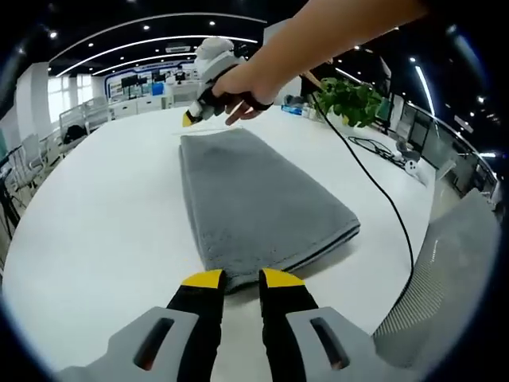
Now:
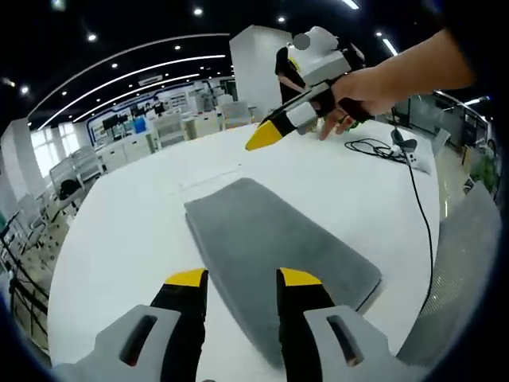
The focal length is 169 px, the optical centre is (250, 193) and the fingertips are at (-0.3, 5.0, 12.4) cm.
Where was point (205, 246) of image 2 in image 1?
[191, 179]
